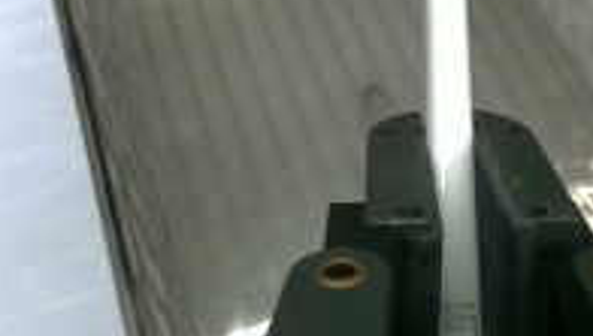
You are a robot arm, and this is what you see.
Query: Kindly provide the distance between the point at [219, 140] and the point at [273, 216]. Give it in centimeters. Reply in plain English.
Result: 3.2 centimetres
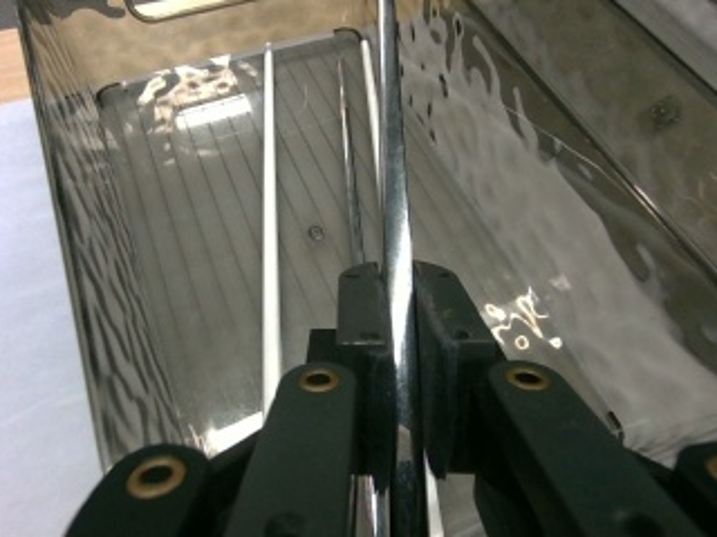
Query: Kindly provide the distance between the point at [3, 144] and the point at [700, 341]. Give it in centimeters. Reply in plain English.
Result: 29.7 centimetres
